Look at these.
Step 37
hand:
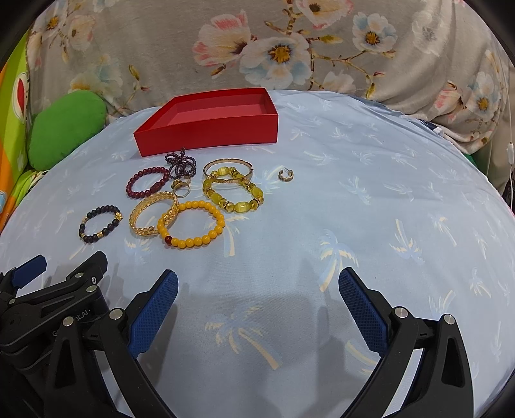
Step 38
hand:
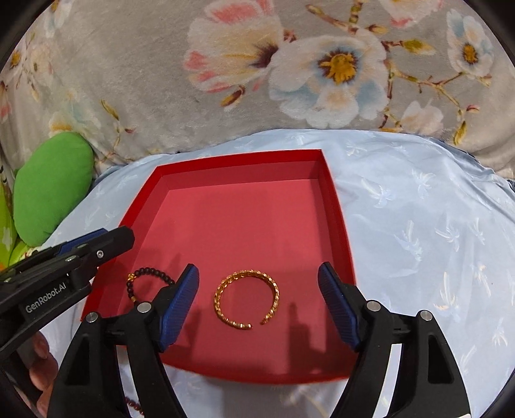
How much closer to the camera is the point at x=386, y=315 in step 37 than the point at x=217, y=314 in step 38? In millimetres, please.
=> 97 mm
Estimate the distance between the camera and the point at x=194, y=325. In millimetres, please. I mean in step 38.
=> ~157 mm
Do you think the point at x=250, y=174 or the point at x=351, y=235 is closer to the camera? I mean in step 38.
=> The point at x=351, y=235
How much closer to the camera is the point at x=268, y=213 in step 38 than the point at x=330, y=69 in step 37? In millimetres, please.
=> 244 mm
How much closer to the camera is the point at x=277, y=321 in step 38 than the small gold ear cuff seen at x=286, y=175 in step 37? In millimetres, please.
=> 81 mm
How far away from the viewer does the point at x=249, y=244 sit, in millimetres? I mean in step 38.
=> ~213 mm
